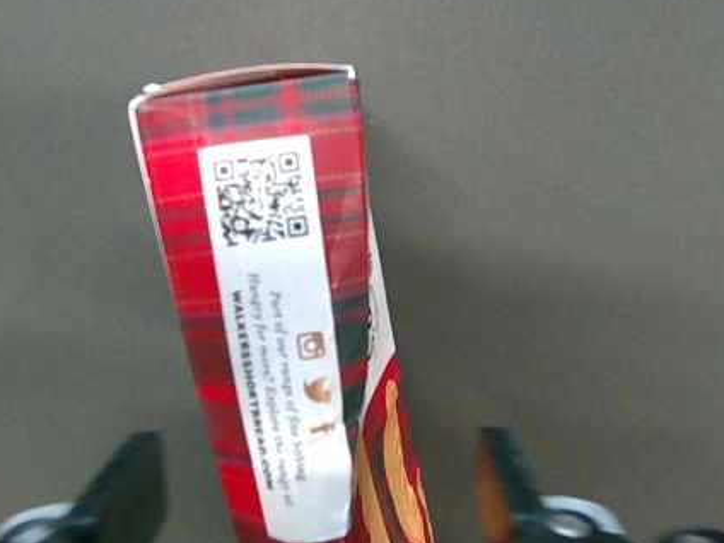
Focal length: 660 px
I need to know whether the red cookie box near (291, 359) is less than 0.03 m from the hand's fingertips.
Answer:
No.
